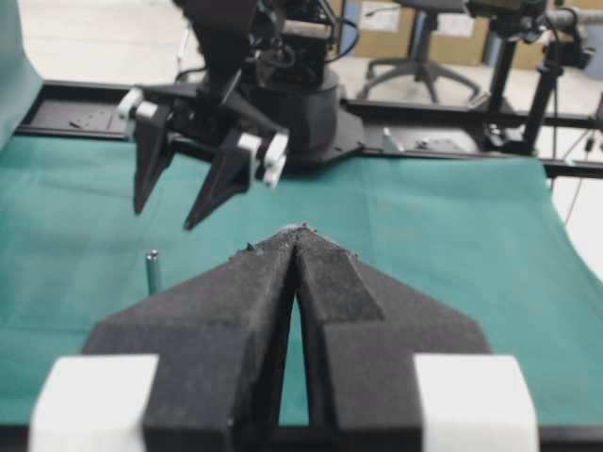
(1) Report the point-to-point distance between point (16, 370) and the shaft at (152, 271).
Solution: 128 mm.
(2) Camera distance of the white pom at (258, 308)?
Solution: I can't see the white pom here.
